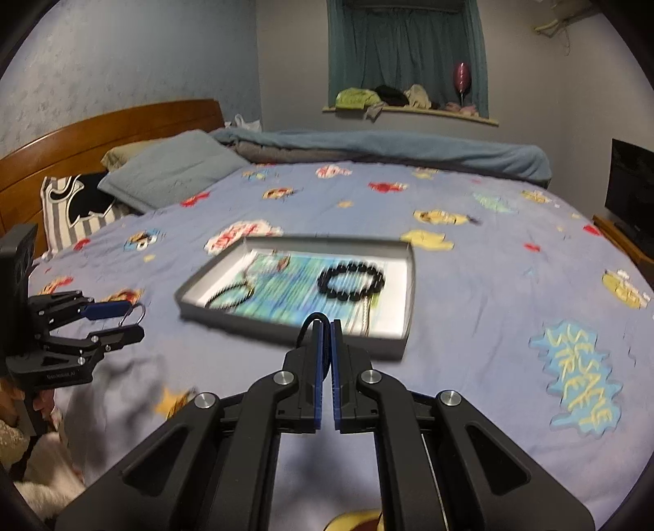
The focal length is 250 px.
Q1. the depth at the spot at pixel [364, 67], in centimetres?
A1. about 204.8 centimetres

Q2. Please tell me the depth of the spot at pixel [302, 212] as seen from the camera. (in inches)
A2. about 23.9 inches

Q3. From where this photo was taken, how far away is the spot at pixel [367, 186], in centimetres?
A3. about 77.2 centimetres

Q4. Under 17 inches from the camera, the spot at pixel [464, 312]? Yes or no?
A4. yes

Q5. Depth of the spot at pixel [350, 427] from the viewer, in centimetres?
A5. about 6.6 centimetres

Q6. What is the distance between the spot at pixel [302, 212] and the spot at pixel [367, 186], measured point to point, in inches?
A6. about 11.2 inches

